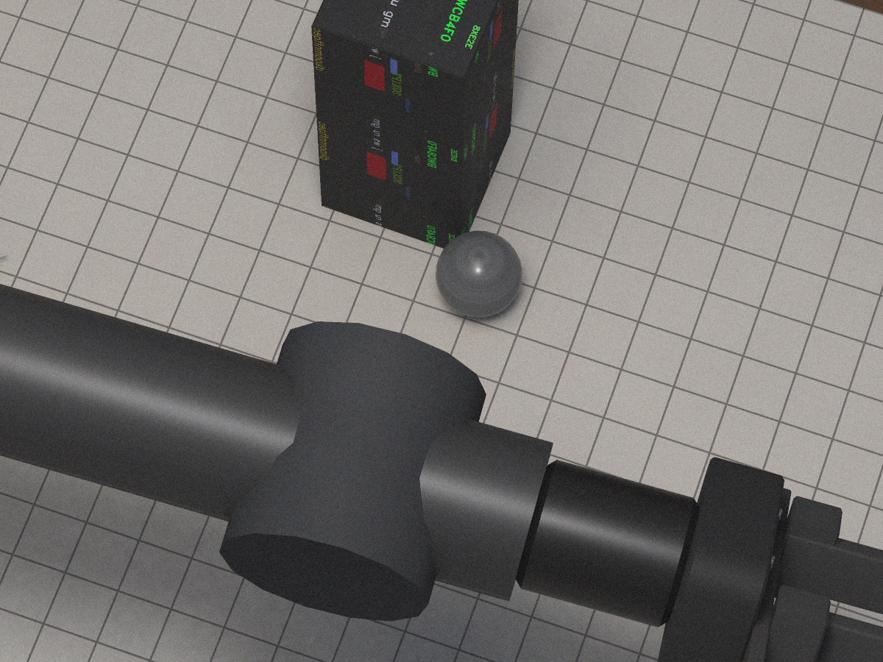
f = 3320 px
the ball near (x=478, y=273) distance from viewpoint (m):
1.50
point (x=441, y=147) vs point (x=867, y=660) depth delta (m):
0.23
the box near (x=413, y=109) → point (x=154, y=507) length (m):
0.22
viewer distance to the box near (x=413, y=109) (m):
1.43
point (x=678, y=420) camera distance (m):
1.51
